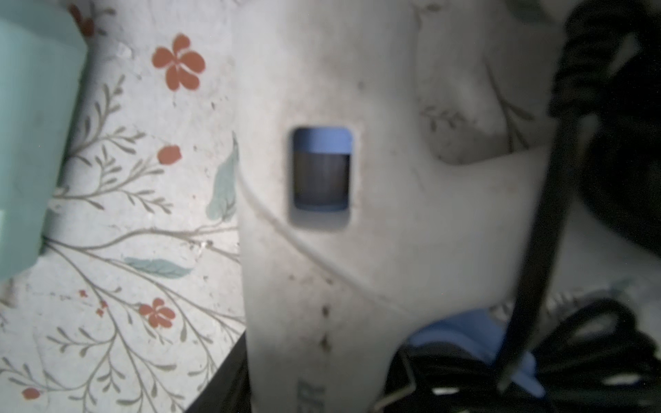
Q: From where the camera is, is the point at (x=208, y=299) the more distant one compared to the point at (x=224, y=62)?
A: Yes
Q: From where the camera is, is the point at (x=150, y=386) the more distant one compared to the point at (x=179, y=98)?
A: Yes
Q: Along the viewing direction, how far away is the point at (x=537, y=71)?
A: About 7.1 cm
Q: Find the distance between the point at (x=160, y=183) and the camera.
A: About 8.8 cm
